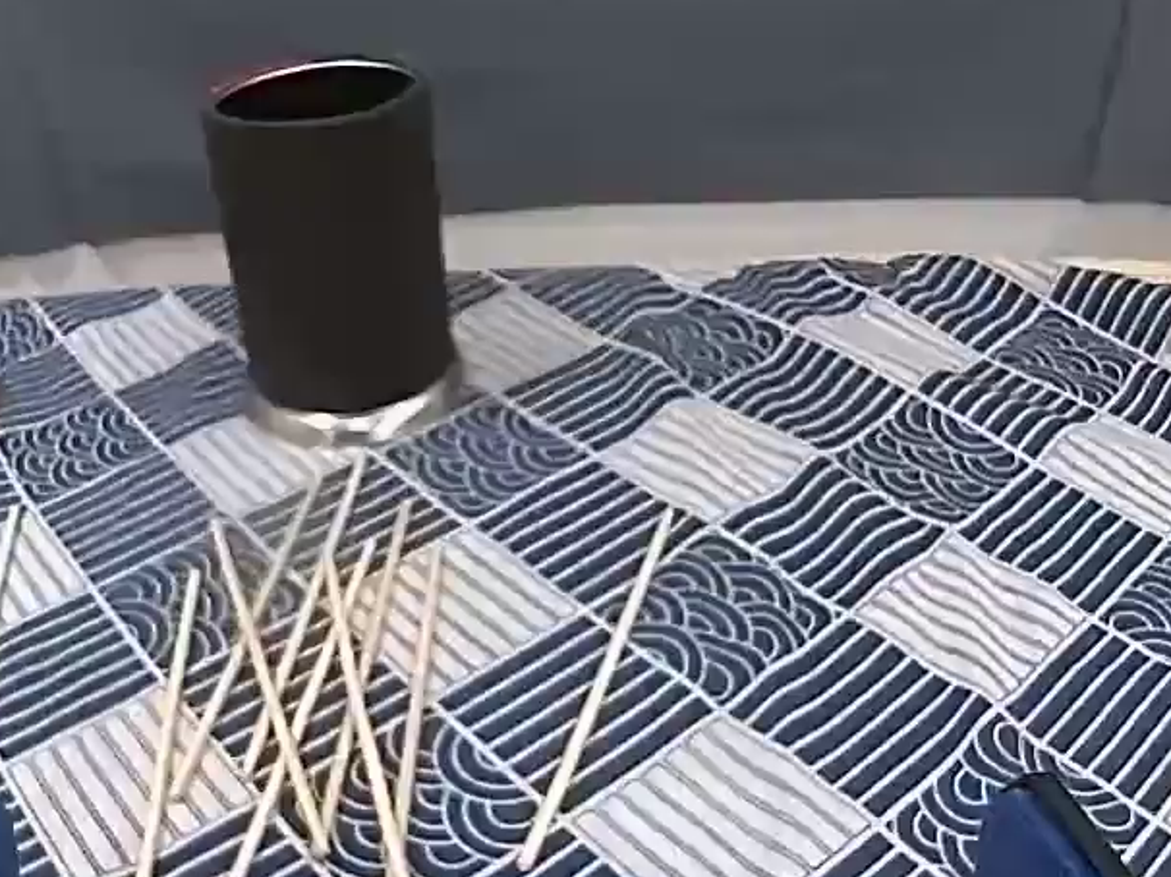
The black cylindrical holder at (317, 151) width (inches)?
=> The width across the black cylindrical holder at (317, 151) works out to 3.9 in.
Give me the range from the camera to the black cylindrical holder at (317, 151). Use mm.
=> Measured from the camera, the black cylindrical holder at (317, 151) is 500 mm away.
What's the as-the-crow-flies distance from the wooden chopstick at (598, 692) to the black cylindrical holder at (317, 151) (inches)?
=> The direct distance between the wooden chopstick at (598, 692) and the black cylindrical holder at (317, 151) works out to 10.1 in.
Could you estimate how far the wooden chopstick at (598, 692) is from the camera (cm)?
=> From the lens, the wooden chopstick at (598, 692) is about 43.0 cm away.
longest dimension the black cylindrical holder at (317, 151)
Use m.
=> Measured end to end, the black cylindrical holder at (317, 151) is approximately 0.190 m.
